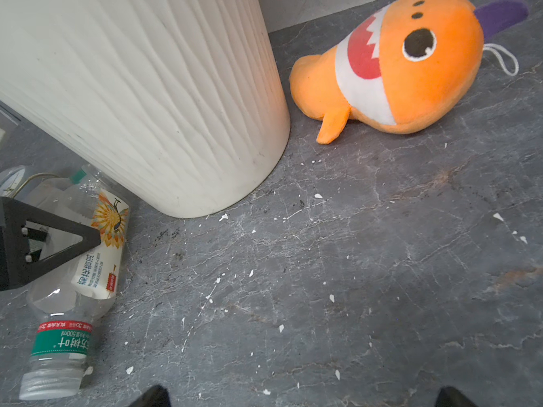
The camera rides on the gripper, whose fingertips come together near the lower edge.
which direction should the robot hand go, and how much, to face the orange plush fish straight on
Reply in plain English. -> Translate 7.5 centimeters right and 10.0 centimeters up.
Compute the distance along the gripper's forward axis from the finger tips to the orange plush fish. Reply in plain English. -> Close to 19.2 centimeters.
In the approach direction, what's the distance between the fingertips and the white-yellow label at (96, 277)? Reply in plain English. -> 16.9 centimeters ahead.
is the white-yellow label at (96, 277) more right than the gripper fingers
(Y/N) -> N
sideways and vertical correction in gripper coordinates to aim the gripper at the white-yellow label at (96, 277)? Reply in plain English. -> Move the gripper 20.5 centimeters left and 6.3 centimeters down.
